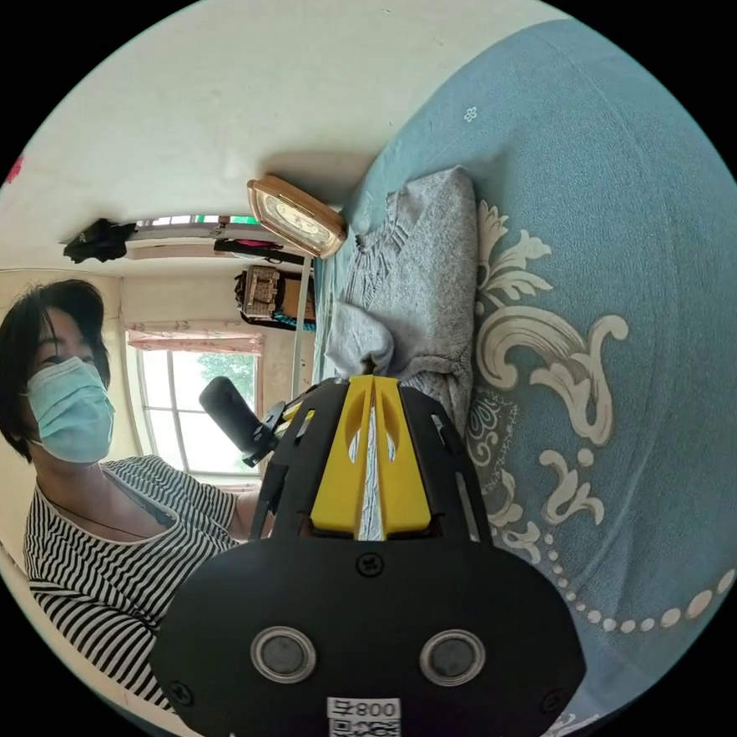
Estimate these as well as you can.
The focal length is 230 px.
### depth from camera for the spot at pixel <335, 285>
Maybe 0.908 m.

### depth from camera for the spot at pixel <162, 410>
Maybe 3.466 m.

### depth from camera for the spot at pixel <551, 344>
Maybe 0.147 m.

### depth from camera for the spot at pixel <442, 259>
Maybe 0.239 m.

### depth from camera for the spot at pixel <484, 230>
Maybe 0.204 m.

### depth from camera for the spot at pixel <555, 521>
Maybe 0.121 m.

